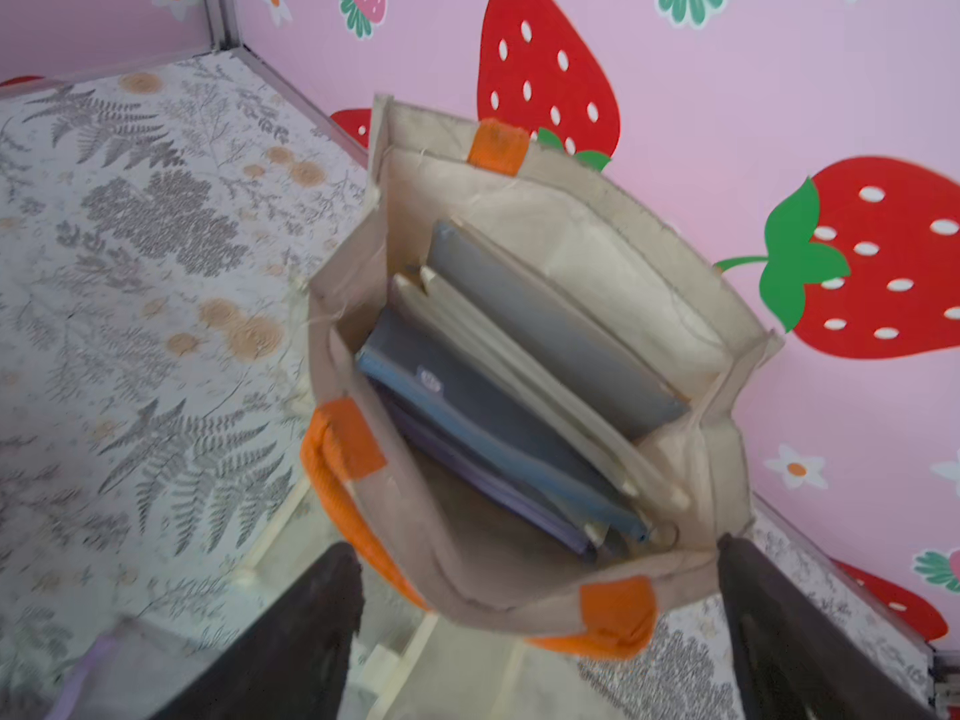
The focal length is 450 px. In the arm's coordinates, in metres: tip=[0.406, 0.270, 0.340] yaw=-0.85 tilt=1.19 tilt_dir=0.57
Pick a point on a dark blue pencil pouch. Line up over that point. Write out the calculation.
Dark blue pencil pouch: at (495, 423)
Spot straight below the gripper: (381, 674)
Error right in the image ~ 0.029 m
Error up in the image ~ 0.115 m
Image right, in the arm's axes = (cos(yaw), sin(yaw)) = (cos(-0.85), sin(-0.85)) = (0.660, -0.751)
Image up, in the arm's axes = (-sin(yaw), cos(yaw)) = (0.751, 0.660)
Move = error right * image right + error up * image up = 0.029 * (0.660, -0.751) + 0.115 * (0.751, 0.660) = (0.106, 0.054) m
Goal = tip + move = (0.406, 0.270) + (0.106, 0.054) = (0.512, 0.324) m
Distance to move = sqrt(0.106**2 + 0.054**2) = 0.119 m
Lined up before the move (within 0.02 m)? 0.119 >= 0.02, so no
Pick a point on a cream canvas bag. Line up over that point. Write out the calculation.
Cream canvas bag: at (631, 248)
Spot straight below the gripper: (381, 674)
Error right in the image ~ 0.110 m
Error up in the image ~ 0.237 m
Image right, in the arm's axes = (cos(yaw), sin(yaw)) = (cos(-0.85), sin(-0.85)) = (0.660, -0.751)
Image up, in the arm's axes = (-sin(yaw), cos(yaw)) = (0.751, 0.660)
Move = error right * image right + error up * image up = 0.110 * (0.660, -0.751) + 0.237 * (0.751, 0.660) = (0.251, 0.074) m
Goal = tip + move = (0.406, 0.270) + (0.251, 0.074) = (0.657, 0.344) m
Distance to move = sqrt(0.251**2 + 0.074**2) = 0.262 m
Lined up before the move (within 0.02 m)? 0.262 >= 0.02, so no
